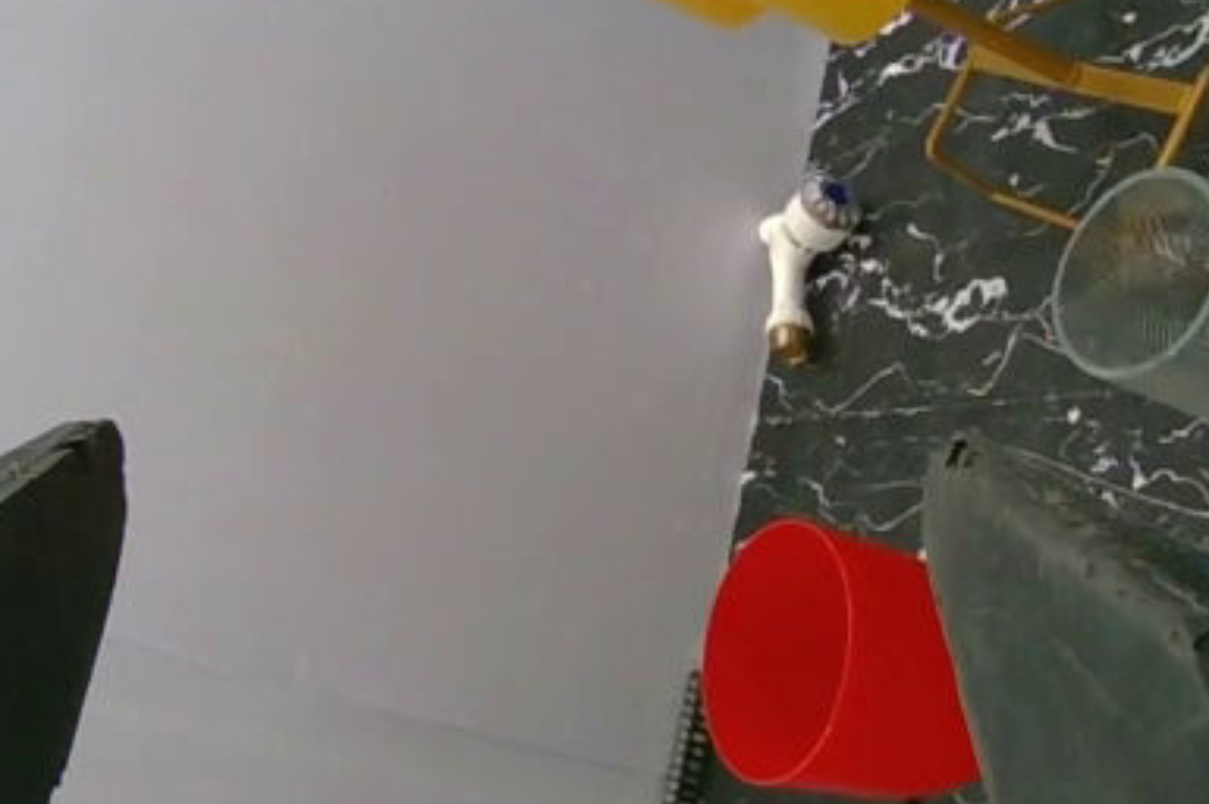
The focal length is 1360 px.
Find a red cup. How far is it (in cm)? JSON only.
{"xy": [811, 648], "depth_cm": 46.8}
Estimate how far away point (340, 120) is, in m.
0.741
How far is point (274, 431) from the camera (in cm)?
70.3
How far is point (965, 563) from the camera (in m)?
0.136
